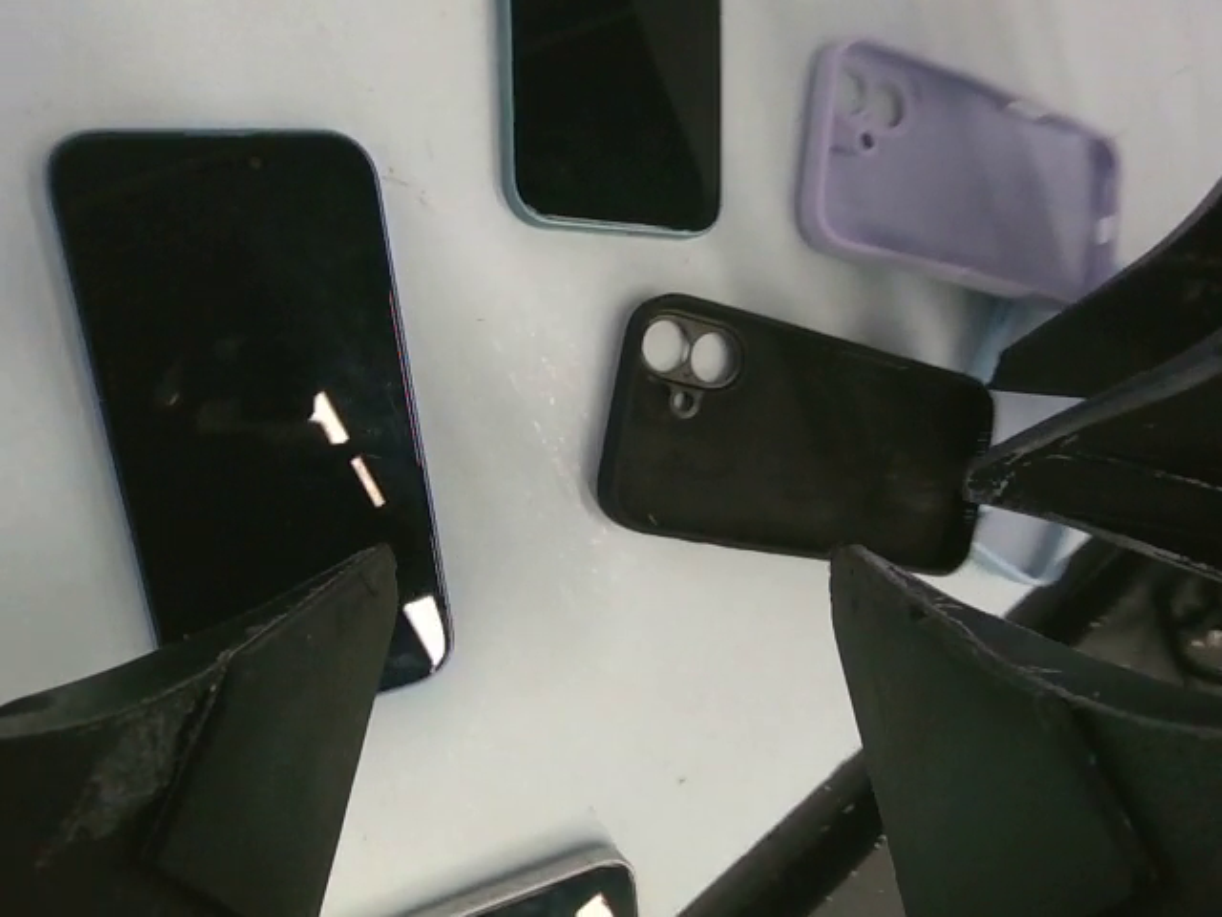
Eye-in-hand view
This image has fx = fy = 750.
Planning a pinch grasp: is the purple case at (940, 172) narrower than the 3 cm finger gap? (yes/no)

no

